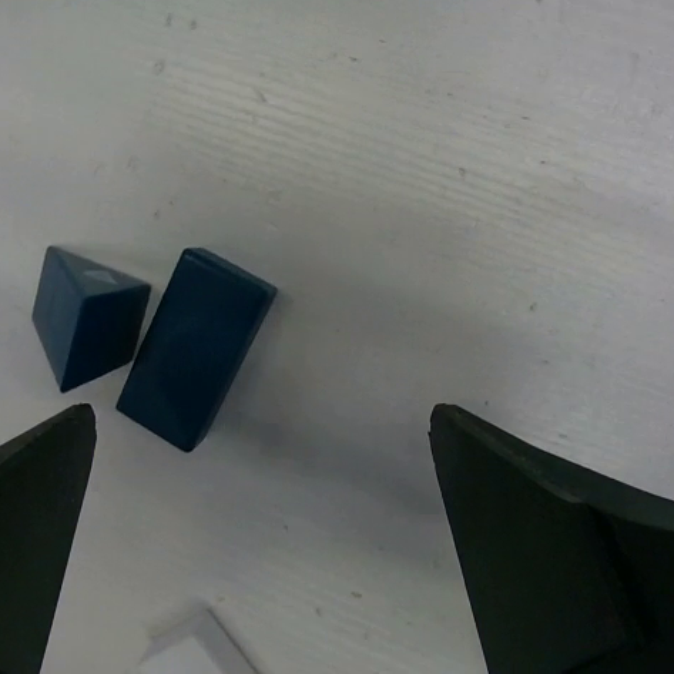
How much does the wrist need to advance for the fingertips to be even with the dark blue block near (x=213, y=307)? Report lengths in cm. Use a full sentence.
Projected onto the approach axis, the distance from the fingertips to the dark blue block near (x=213, y=307) comes to 3.5cm.
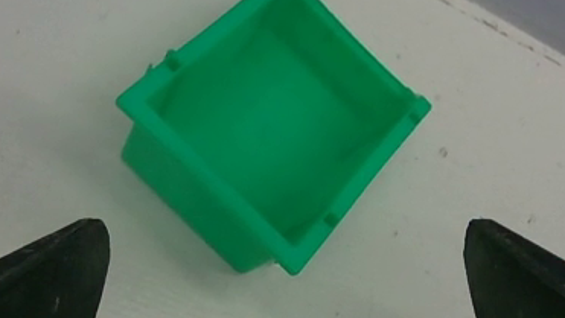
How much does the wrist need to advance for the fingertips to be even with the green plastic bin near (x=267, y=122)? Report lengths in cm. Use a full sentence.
Projected onto the approach axis, the distance from the fingertips to the green plastic bin near (x=267, y=122) comes to 20.8cm.
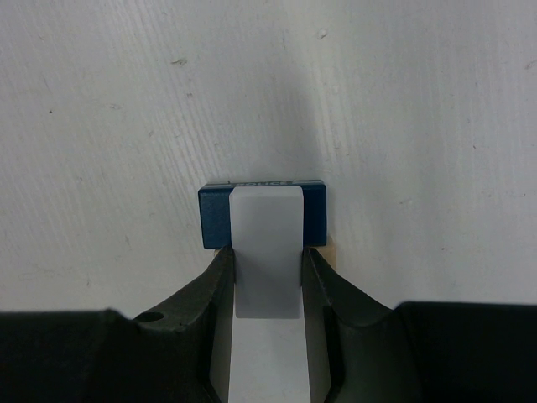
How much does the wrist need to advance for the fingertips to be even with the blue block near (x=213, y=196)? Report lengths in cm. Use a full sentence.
Projected onto the approach axis, the distance from the fingertips to the blue block near (x=213, y=196) comes to 1.7cm.
